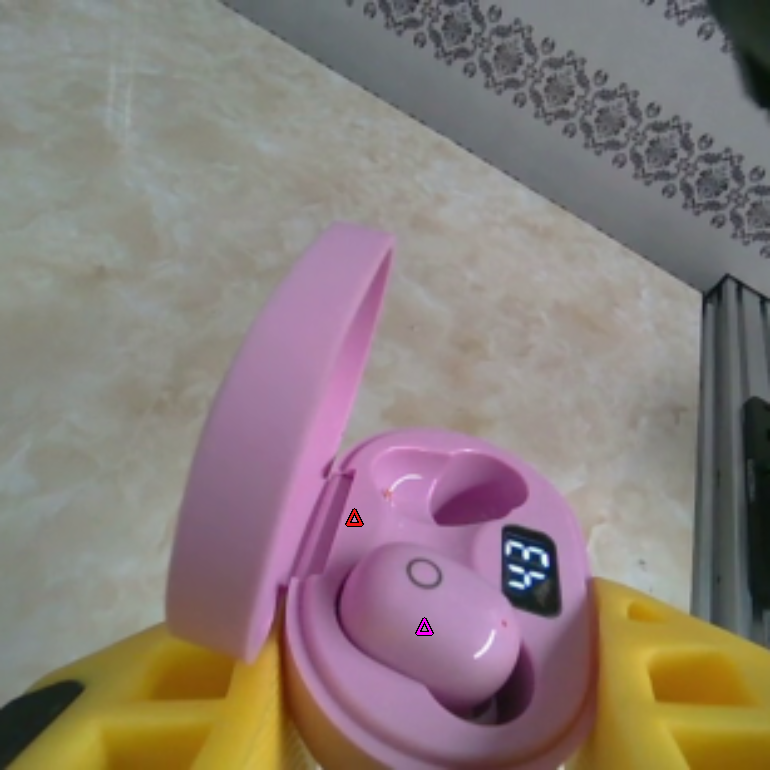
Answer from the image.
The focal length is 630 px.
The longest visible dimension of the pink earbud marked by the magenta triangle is 0.020 m.
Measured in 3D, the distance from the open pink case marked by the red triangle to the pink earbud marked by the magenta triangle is 0.023 m.
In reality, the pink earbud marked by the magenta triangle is 0.014 m wide.
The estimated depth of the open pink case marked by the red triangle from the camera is 0.086 m.
